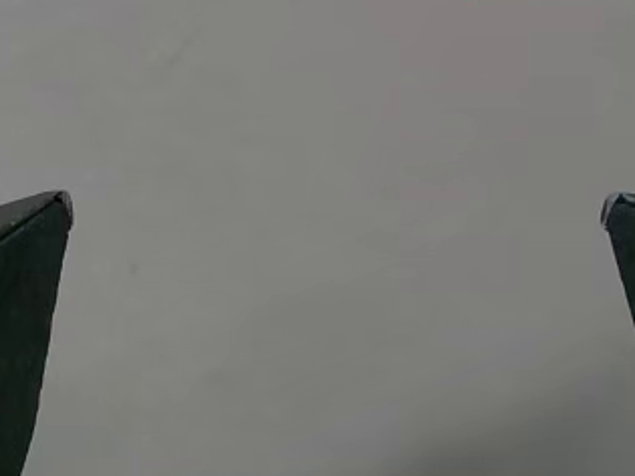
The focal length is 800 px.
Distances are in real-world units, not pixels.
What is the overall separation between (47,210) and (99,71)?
0.428 ft

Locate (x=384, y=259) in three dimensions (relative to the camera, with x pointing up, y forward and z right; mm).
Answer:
(-5, 185, 15)

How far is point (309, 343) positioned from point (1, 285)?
0.099 m

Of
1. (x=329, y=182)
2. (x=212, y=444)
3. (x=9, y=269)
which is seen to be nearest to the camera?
(x=9, y=269)

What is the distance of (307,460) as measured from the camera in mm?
155

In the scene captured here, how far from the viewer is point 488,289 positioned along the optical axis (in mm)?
180

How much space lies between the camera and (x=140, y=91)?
0.211 meters

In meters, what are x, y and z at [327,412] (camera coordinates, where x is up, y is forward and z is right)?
(-0.034, 0.161, 0.002)

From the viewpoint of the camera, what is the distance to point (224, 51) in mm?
222

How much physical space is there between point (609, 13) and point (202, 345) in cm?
16.1

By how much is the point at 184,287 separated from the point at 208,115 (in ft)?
0.173

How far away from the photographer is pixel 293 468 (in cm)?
15.4

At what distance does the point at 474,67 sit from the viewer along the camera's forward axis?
224 millimetres

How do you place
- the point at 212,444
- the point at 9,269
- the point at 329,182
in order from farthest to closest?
the point at 329,182 → the point at 212,444 → the point at 9,269

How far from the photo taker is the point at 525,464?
5.73 inches

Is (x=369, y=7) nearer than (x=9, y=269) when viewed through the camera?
No

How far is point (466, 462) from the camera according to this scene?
0.150 meters

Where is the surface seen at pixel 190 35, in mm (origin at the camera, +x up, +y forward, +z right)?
(59, 224, -37)

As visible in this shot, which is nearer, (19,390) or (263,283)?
(19,390)

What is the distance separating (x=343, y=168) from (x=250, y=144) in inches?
0.97

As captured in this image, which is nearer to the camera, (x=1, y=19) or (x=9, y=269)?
(x=9, y=269)

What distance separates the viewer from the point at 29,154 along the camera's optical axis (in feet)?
0.644

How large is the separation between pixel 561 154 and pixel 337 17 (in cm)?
7.6
